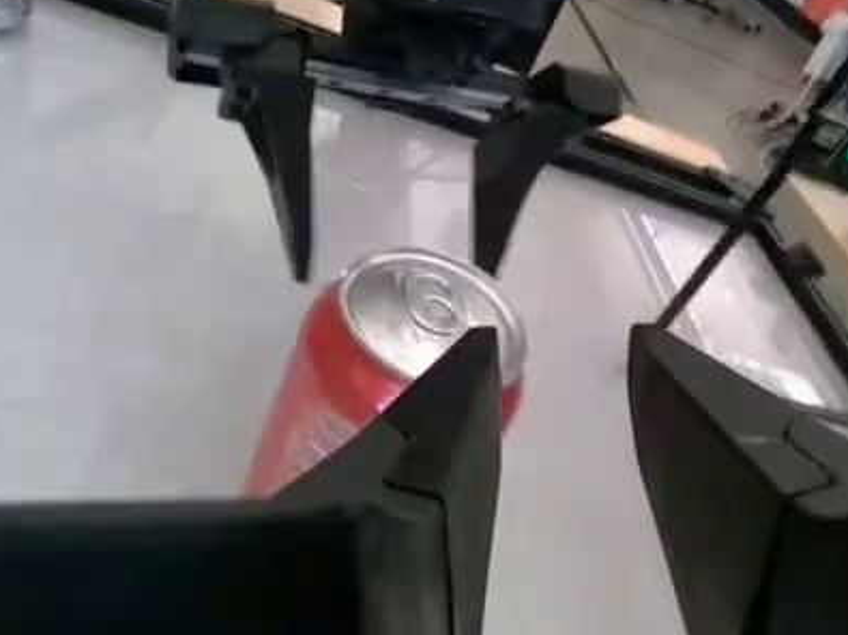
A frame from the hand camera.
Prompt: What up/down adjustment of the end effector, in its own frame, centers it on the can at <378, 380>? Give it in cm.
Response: down: 3.2

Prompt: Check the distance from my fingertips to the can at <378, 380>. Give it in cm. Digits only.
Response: 7.0

